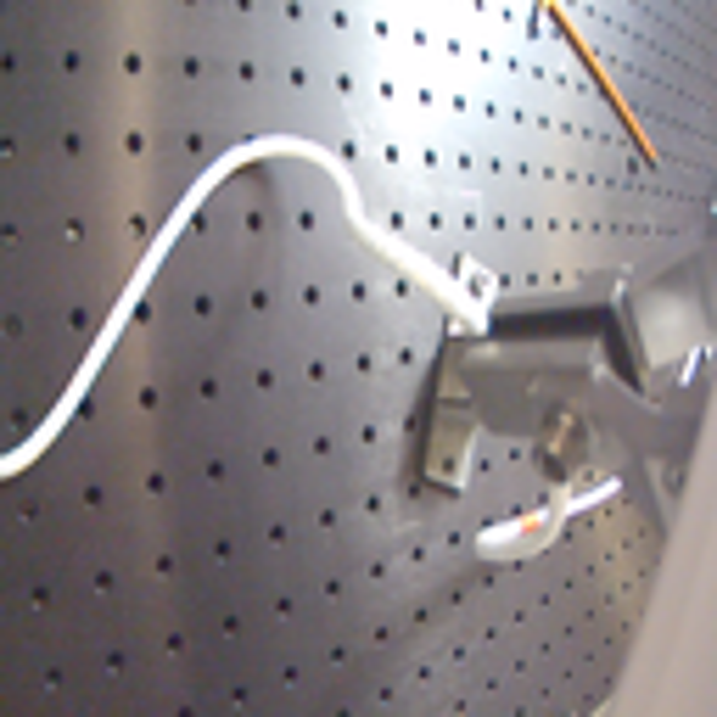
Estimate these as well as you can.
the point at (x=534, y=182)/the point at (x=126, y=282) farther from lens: the point at (x=534, y=182)
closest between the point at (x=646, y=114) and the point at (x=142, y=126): the point at (x=142, y=126)
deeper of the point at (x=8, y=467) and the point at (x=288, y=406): the point at (x=288, y=406)
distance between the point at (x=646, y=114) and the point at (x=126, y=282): 0.414 m
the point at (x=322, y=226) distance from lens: 0.256 m
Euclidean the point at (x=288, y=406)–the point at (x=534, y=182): 0.191 m
